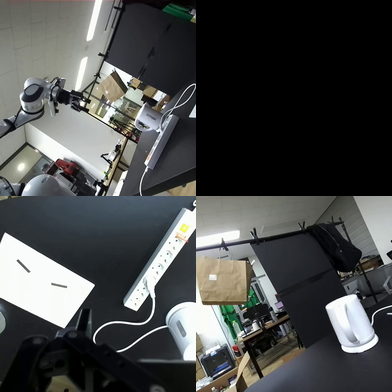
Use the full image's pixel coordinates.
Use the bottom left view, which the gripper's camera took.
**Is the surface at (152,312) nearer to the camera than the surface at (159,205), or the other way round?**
surface at (159,205)

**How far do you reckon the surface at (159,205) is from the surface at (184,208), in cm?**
6.8

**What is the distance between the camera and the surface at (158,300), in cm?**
66.9

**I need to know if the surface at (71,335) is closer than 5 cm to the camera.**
no

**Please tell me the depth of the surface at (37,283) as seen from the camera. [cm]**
65.8

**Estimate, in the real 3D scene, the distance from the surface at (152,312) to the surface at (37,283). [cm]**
38.2

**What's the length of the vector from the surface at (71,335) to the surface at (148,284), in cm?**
49.9

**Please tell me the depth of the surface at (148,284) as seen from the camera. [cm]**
58.3

